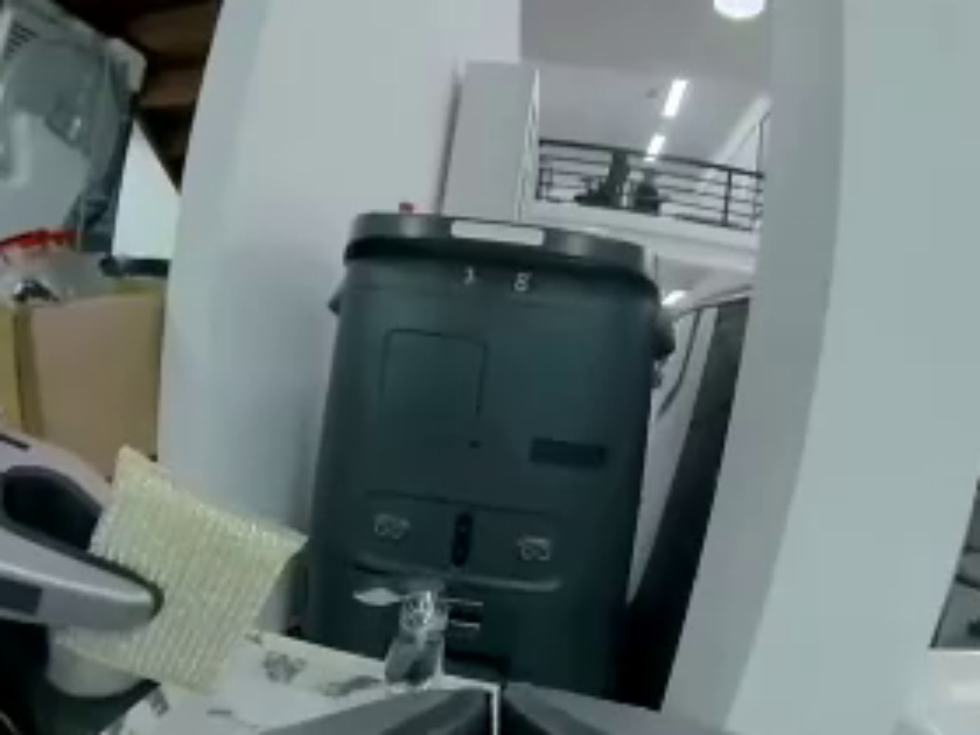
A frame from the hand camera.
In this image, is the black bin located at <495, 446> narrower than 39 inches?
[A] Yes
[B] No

A

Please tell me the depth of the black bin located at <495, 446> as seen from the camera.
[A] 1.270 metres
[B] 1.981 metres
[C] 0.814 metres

C

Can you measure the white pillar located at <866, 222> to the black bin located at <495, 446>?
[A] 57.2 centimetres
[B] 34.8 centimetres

A

